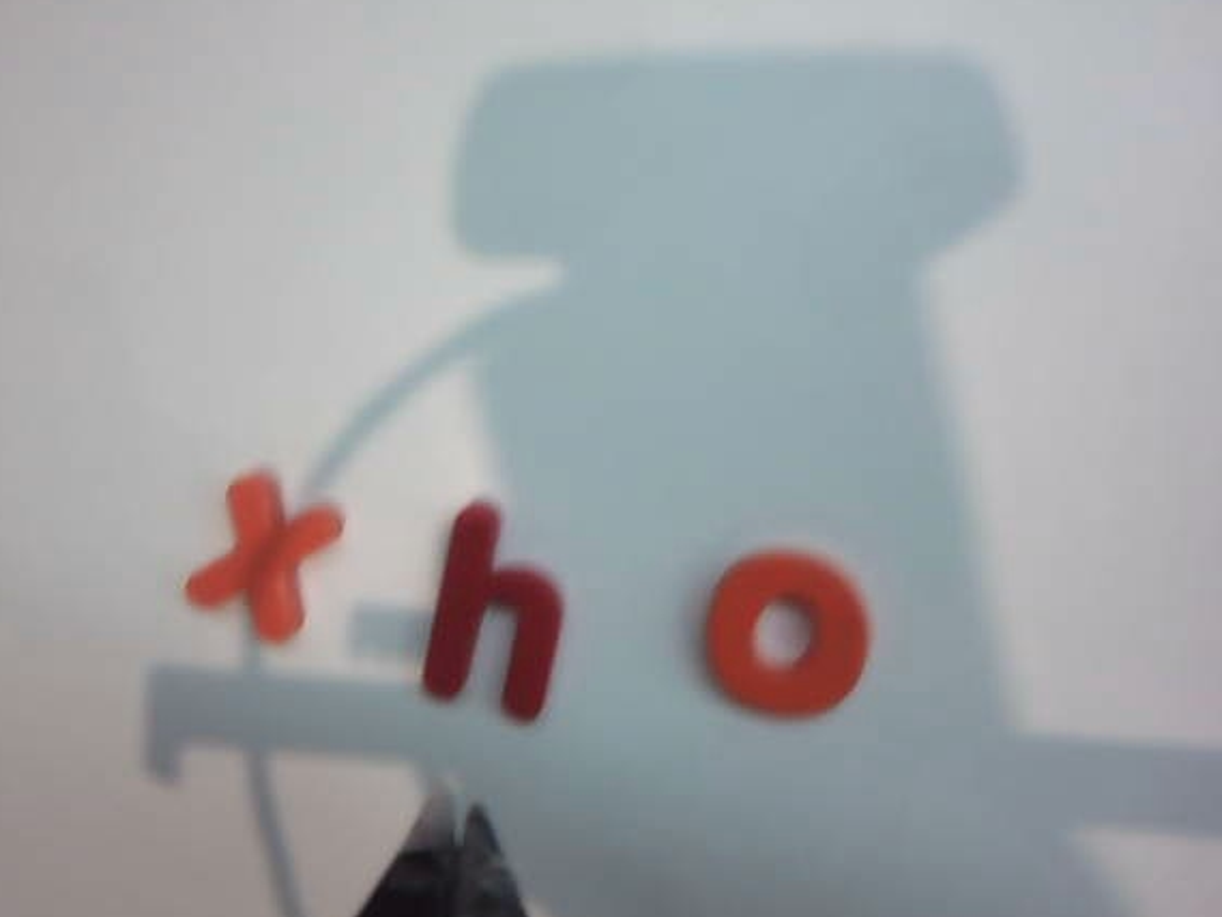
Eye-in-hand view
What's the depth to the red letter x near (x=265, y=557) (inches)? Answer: 6.4 inches
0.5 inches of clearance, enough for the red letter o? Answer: no
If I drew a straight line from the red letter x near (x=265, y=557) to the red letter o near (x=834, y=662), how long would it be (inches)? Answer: 3.7 inches
